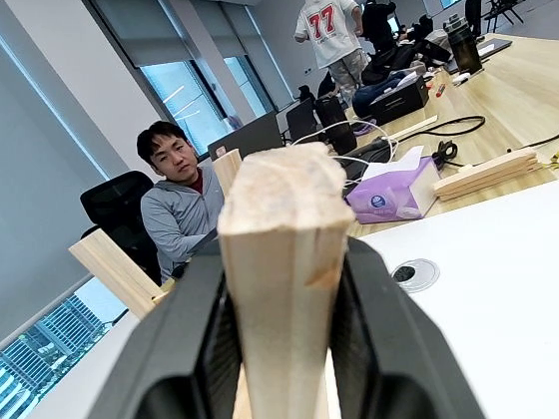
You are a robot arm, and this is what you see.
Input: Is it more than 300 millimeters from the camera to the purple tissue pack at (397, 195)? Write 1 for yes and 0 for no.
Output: 1
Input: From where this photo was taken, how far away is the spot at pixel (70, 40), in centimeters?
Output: The spot at pixel (70, 40) sits about 168.3 centimeters away.
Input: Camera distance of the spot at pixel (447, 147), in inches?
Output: It's about 23.1 inches away.
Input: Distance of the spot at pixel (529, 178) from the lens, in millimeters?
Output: Somewhere near 409 millimeters.
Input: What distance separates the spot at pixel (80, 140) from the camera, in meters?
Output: It's about 1.767 meters away.
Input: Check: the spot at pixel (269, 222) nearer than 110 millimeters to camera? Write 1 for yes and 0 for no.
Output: 1
